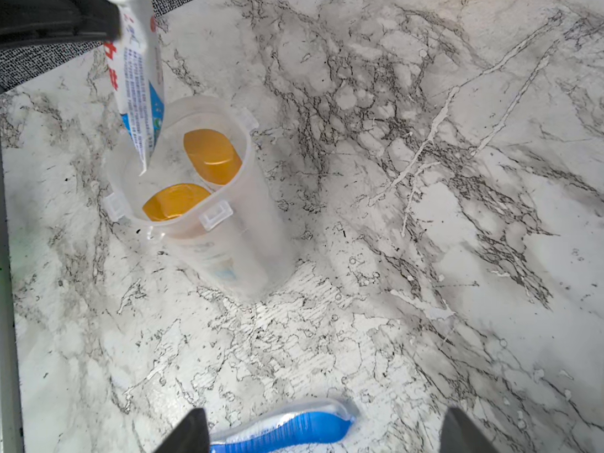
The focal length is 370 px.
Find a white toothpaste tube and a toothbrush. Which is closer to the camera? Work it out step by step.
White toothpaste tube: at (134, 71), depth ≈ 15.8 cm
Toothbrush: at (286, 430), depth ≈ 24.7 cm
Depths: 15.8 < 24.7
Answer: white toothpaste tube
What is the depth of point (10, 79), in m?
0.53
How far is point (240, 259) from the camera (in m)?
0.23
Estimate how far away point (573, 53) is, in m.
0.39
